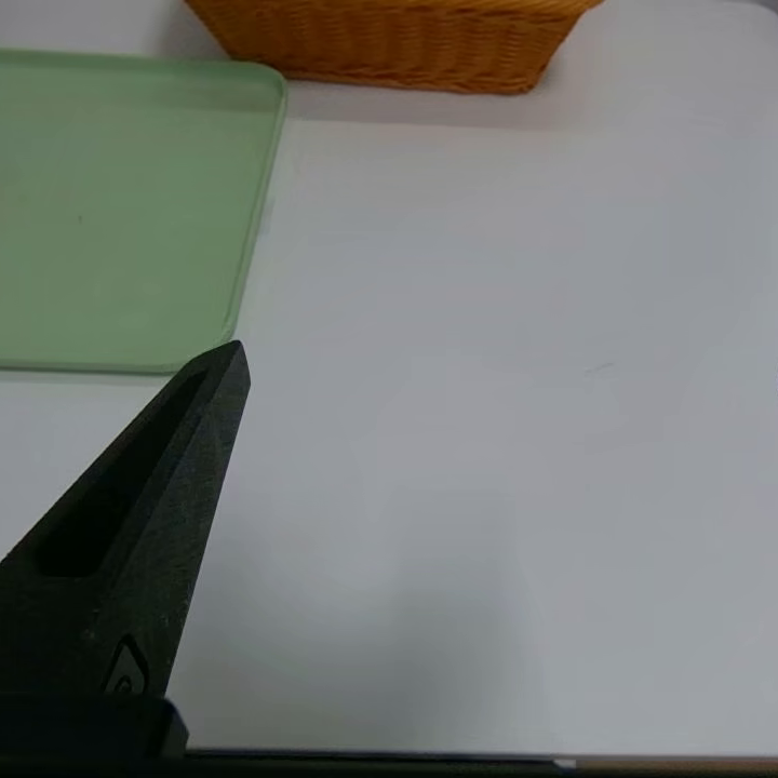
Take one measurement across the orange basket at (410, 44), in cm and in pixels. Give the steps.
True size ~ 22.8 cm
Opposite edges: (224, 47), (557, 47)
Size in the image = 557 - 224 = 333 px
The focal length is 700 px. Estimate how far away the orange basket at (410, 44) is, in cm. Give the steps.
Depth = focal length * true size / size in the image = 700 * 22.8 / 333 = 47.9 cm
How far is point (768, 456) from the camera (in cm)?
35.3
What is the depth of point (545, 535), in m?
0.322
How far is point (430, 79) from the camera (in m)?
0.500
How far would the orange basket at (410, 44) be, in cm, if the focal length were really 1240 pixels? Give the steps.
Depth = focal length * true size / size in the image = 1240 * 22.8 / 333 = 84.9 cm
